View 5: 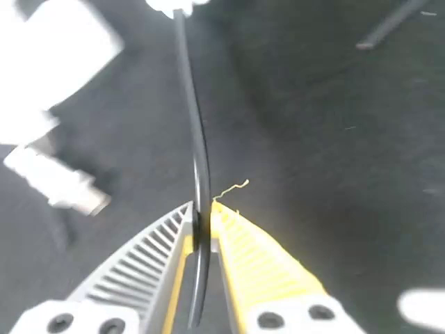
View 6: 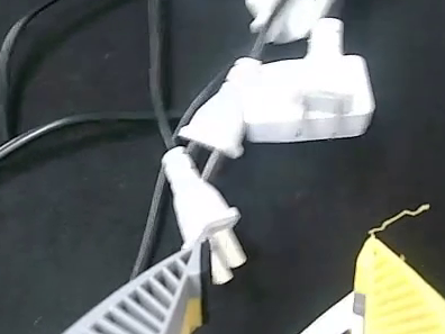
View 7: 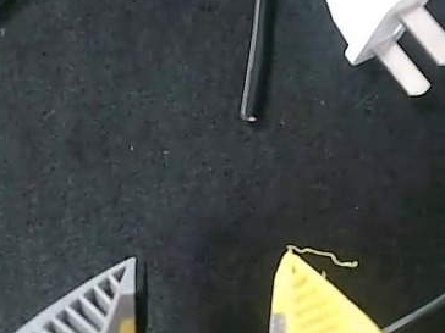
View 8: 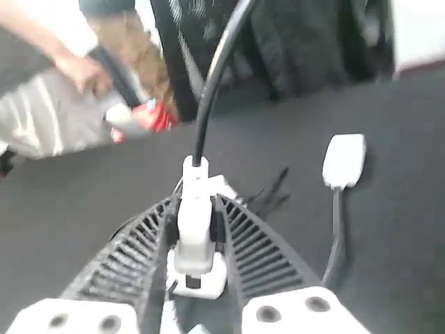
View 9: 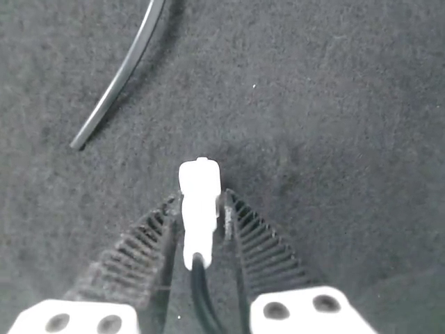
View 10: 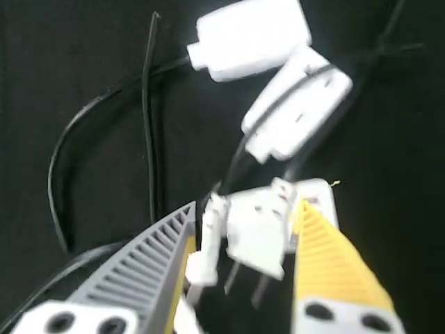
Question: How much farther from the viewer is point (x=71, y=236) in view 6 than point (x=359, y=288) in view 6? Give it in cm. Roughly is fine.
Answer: by 8 centimetres

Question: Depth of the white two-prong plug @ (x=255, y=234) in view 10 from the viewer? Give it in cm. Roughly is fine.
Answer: About 14 centimetres from the camera.

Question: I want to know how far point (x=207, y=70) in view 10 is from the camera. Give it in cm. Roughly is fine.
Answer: Maybe 16 centimetres.

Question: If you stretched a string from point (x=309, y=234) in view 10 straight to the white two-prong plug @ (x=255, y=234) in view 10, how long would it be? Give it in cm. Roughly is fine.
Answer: Best guess: 4 centimetres.

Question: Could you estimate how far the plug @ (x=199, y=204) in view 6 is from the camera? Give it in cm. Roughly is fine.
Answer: Its depth is about 18 centimetres.

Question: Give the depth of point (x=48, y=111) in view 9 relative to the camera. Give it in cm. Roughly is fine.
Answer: Point (x=48, y=111) in view 9 sits about 12 centimetres away.

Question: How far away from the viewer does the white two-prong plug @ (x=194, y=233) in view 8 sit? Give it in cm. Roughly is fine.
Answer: I'd say 12 centimetres.

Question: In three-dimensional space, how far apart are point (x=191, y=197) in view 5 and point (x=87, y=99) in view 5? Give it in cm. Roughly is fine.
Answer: Looks like 8 centimetres.

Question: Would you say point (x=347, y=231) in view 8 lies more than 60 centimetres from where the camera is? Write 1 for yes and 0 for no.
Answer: 0

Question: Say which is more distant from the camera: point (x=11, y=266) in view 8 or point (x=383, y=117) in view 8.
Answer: It would be point (x=11, y=266) in view 8.

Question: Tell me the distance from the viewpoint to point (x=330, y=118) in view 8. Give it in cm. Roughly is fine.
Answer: The depth is 39 centimetres.

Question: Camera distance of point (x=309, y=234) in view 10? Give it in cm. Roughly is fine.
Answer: 11 centimetres.

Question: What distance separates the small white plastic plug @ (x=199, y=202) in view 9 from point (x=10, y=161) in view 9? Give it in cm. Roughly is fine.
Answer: Approximately 8 centimetres.

